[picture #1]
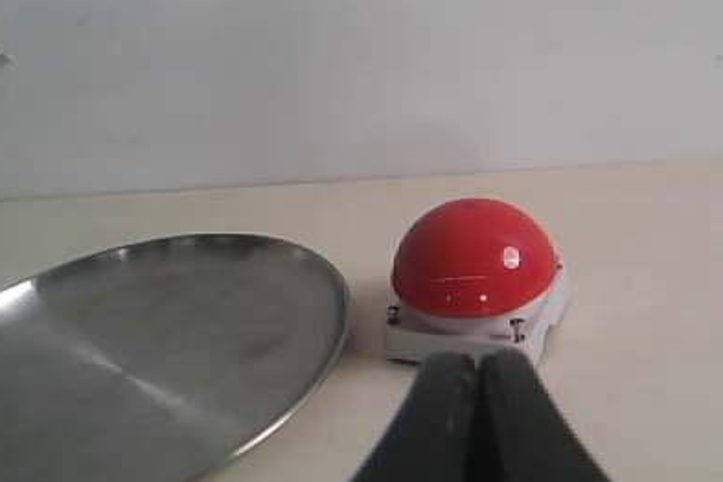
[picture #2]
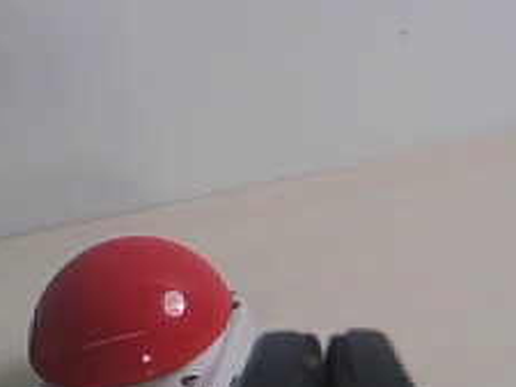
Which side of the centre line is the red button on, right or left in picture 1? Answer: right
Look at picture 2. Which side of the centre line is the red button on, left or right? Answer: left
